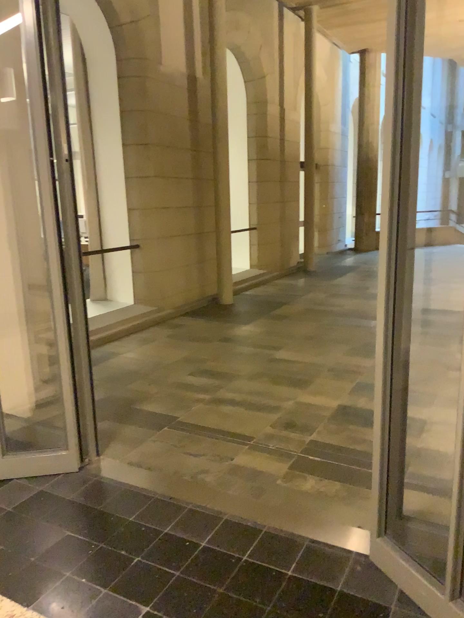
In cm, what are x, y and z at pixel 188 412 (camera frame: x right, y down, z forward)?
(-30, 77, 359)

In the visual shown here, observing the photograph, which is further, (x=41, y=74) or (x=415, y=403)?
(x=415, y=403)

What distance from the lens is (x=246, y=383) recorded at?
4.11 metres

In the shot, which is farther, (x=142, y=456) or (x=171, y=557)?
(x=142, y=456)

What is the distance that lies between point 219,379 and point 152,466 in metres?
1.43

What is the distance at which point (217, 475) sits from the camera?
2.77 metres

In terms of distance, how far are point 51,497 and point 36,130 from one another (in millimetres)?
1846

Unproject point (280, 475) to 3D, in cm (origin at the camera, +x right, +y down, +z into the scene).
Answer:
(27, 93, 276)

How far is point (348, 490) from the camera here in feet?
8.59

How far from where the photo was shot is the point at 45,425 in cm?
339

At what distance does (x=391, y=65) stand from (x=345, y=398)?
8.49ft

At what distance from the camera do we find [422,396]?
12.6ft

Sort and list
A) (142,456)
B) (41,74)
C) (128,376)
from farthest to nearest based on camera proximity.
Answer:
(128,376), (142,456), (41,74)

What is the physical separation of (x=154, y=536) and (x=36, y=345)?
1920 millimetres

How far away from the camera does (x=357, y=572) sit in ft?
6.65

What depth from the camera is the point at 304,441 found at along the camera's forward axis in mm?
3133

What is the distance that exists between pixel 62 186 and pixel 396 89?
166cm

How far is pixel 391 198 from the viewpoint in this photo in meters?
1.78

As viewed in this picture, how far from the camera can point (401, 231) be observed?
183cm

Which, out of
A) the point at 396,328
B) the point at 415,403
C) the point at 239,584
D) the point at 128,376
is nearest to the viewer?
the point at 396,328

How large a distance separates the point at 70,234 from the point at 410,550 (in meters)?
2.17

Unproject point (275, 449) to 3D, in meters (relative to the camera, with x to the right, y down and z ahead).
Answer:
(0.26, 0.88, 3.05)

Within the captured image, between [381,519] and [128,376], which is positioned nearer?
[381,519]
